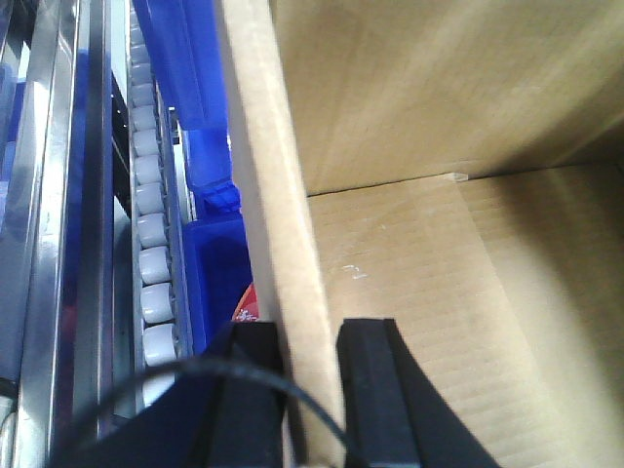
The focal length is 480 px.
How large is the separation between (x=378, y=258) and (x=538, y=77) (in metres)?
0.145

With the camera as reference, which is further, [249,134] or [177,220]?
[177,220]

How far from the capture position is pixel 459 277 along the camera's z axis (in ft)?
1.070

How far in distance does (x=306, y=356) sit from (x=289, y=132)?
4.8 centimetres

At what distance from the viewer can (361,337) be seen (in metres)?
0.099

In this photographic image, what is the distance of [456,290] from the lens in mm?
322

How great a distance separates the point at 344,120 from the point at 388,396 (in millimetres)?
197

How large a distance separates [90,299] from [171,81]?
0.224 m

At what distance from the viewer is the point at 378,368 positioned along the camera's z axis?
0.091 meters

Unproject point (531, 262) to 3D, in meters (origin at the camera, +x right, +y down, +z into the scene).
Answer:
(0.158, 0.034, 0.332)

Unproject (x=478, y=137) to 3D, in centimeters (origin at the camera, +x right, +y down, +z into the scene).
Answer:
(11.3, -4.7, 30.7)

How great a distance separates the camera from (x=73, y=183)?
46.6 cm

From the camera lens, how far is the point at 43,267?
0.410m

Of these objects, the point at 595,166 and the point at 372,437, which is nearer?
the point at 372,437

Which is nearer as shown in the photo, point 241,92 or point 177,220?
point 241,92

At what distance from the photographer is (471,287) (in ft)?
1.059

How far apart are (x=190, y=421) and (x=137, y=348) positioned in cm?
32.3

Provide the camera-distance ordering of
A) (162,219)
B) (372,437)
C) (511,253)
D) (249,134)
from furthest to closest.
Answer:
(162,219)
(511,253)
(249,134)
(372,437)

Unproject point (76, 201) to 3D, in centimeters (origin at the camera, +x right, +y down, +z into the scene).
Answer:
(-21.2, -1.0, 45.9)

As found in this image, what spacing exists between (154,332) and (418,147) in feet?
0.792

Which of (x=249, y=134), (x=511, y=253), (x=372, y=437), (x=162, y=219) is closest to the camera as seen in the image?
(x=372, y=437)

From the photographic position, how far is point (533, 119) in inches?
11.74

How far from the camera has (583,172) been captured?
36.4 cm
